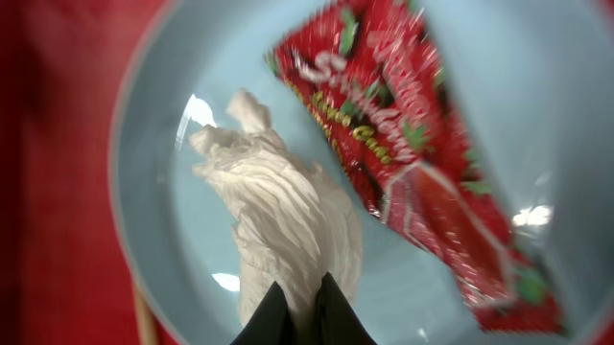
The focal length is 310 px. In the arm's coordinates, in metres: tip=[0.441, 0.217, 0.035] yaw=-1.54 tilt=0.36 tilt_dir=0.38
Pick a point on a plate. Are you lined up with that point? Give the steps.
Plate: at (199, 61)
Going straight down, the gripper lands at: (303, 285)
Error right in the picture ~ -0.046 m
Error up in the picture ~ 0.075 m
Picture right, in the arm's axes = (cos(yaw), sin(yaw)) = (cos(-1.54), sin(-1.54)) = (0.031, -1.000)
Picture up, in the arm's axes = (-sin(yaw), cos(yaw)) = (1.000, 0.031)
Move = error right * picture right + error up * picture up = -0.046 * (0.031, -1.000) + 0.075 * (1.000, 0.031) = (0.074, 0.048) m
Target = tip + move = (0.441, 0.217) + (0.074, 0.048) = (0.515, 0.265) m
Length of the move = sqrt(0.074**2 + 0.048**2) = 0.088 m
Lined up (within 0.02 m)? 0.088 >= 0.02, so no
